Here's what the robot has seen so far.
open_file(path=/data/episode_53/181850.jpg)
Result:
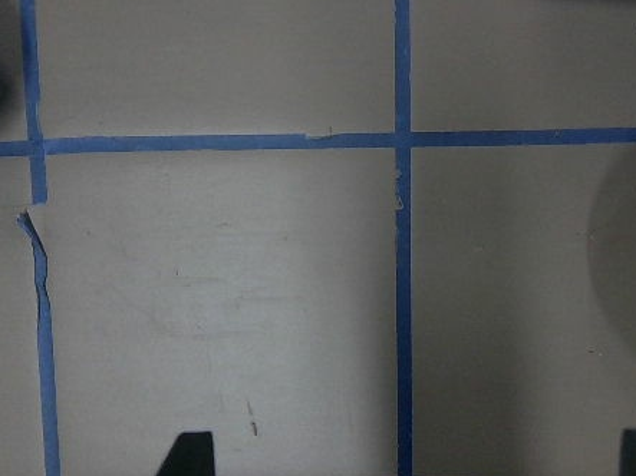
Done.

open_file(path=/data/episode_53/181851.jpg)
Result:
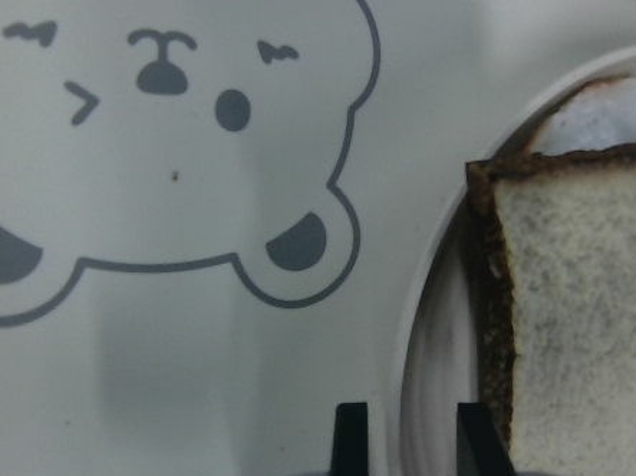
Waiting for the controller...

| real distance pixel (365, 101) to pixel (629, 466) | 13 cm |
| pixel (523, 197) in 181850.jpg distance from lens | 44 cm |
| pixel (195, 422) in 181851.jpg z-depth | 18 cm |
